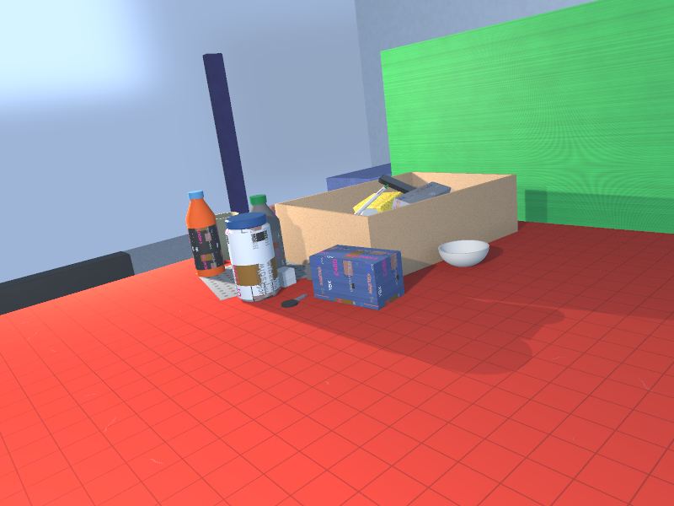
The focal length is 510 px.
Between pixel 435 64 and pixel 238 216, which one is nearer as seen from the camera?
pixel 238 216

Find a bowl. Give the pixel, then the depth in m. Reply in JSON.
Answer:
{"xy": [463, 248], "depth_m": 0.947}

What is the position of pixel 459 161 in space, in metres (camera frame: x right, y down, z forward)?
(0.341, -0.255, 1.424)

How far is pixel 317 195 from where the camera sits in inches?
43.89

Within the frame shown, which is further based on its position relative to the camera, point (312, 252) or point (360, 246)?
point (312, 252)

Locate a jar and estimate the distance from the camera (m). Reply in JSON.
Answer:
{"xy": [252, 256], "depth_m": 0.833}

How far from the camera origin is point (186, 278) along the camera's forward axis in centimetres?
104.3

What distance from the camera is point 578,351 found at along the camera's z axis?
0.573m

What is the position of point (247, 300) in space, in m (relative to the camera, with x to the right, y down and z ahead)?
(-0.151, 0.080, 0.860)

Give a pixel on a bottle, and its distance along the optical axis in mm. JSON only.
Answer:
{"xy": [204, 237], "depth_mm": 1015}

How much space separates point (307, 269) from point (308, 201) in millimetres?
224

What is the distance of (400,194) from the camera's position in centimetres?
101.3

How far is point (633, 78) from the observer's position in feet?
3.456

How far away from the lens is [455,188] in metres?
1.176

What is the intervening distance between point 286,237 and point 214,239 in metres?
0.144

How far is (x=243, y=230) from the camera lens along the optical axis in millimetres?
824

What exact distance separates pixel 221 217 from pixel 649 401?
0.932 meters

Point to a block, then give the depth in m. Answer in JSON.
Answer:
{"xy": [286, 277], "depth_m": 0.911}

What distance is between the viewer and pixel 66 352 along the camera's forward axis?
29.49 inches

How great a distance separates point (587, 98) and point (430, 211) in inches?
20.40
